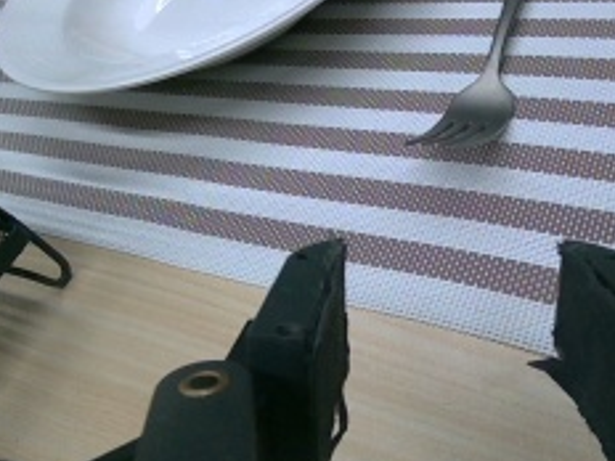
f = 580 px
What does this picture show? A robot gripper is held over a table edge, near a striped placemat with a white dish and a metal utensil on it.
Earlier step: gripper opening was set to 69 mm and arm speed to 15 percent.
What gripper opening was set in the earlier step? 69 mm
How far does the camera sit from the point at x=462, y=173 (mm)? Return JSON. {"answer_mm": 186}
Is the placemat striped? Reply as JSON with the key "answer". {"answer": "yes"}
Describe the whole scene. A placemat with brown and white stripes lies on a light wood-look surface, with a white dish at the upper left and a metal fork at the upper right. Dark gripper fingers reach in from the bottom of the view. Part of another black object shows at the left edge.
